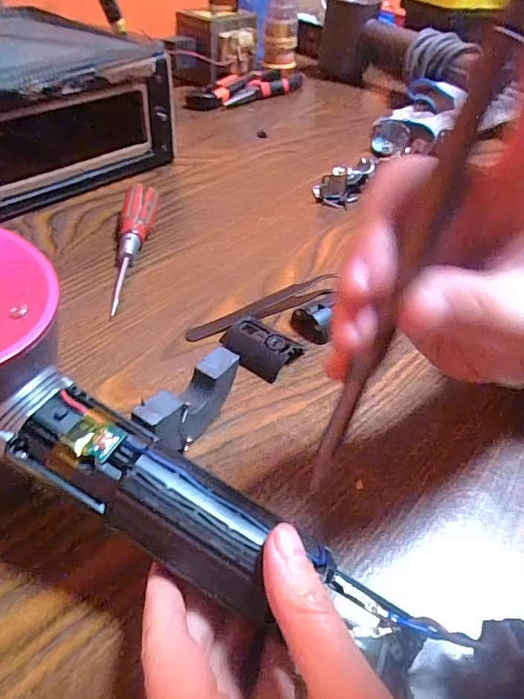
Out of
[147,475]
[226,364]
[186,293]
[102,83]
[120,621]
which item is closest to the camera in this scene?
[147,475]

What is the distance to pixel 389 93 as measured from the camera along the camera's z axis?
2.157 ft

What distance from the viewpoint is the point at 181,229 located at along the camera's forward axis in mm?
385

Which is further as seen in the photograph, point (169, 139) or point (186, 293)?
point (169, 139)

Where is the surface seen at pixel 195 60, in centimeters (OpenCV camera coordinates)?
(-8.5, -36.7, 60.2)

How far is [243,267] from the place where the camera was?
355 millimetres

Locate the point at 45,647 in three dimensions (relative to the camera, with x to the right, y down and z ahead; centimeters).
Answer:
(-7.9, 10.8, 17.3)

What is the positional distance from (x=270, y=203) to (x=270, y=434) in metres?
0.25

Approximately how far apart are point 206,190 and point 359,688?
0.40 meters

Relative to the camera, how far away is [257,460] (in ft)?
0.77

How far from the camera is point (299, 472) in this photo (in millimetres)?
232

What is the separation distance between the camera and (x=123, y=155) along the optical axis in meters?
0.42

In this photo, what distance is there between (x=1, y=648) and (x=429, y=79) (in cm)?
67.5

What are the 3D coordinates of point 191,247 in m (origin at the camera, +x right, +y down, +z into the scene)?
(-0.055, -0.080, 0.370)

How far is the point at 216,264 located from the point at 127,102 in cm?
17.7

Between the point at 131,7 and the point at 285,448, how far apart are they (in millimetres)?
1177

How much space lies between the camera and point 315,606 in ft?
0.44

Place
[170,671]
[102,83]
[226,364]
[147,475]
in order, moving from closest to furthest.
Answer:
[170,671], [147,475], [226,364], [102,83]

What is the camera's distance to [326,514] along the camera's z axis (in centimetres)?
21.8

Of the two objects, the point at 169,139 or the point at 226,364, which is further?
the point at 169,139

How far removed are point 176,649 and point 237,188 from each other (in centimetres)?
39.2

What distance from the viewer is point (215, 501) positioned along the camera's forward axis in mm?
160

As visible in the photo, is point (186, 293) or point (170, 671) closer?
point (170, 671)
